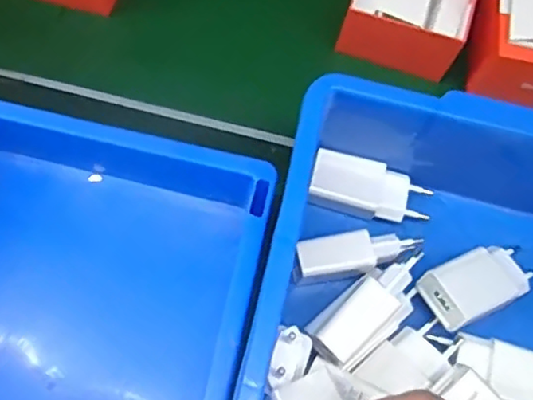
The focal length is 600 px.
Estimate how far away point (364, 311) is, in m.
0.332
